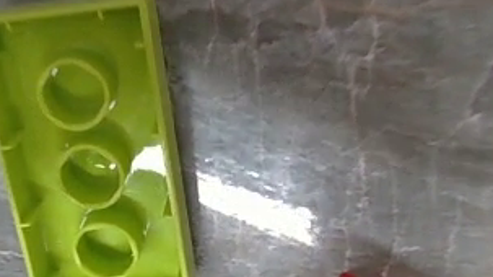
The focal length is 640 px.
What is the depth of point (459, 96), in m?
0.113
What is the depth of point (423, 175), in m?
0.120
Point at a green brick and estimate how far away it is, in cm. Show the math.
Position in the image: (72, 69)
Edges: (6, 180), (176, 154)
Span in the image = √((176 - 6)² + (180 - 154)²) = 172 px
Real span ≈ 3.3 cm
Depth = focal length × real span / span in the image = 640 × 3.3 / 172 = 12.3 cm
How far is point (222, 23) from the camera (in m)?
0.115
